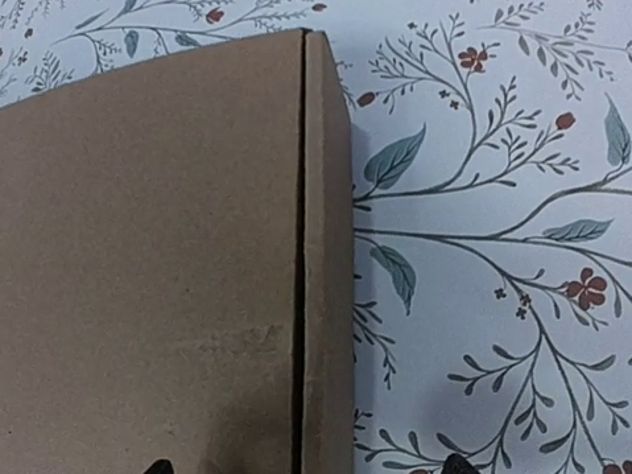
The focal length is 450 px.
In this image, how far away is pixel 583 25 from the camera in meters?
0.169

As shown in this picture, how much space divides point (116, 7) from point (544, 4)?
0.249 meters

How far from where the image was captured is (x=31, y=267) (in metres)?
0.132

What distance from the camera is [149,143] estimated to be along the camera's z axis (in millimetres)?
132

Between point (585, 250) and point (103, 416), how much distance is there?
173mm

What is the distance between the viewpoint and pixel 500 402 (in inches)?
5.68

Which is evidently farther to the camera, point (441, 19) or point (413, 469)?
point (441, 19)

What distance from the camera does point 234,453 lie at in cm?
10.4

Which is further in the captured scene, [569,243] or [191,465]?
[569,243]

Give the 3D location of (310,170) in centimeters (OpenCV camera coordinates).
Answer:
(-0.1, -1.8, 11.9)

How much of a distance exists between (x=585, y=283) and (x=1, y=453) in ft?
0.724

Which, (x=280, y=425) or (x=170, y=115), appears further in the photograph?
(x=170, y=115)

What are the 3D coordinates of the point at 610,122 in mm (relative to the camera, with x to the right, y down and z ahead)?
(123, -49, 157)

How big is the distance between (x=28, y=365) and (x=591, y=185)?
0.215 m

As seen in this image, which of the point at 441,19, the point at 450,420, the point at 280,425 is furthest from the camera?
the point at 441,19

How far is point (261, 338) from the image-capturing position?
11.0 centimetres

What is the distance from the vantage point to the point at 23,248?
135 millimetres

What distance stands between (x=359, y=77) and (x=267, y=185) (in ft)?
0.309

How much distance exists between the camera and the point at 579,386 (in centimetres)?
13.8

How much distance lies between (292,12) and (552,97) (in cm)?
13.0

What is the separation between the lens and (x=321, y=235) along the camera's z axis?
0.115 metres

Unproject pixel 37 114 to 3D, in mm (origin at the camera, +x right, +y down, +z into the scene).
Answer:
(-109, -49, 150)

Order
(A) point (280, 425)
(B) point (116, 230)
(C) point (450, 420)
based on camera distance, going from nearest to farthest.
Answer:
(A) point (280, 425) < (B) point (116, 230) < (C) point (450, 420)
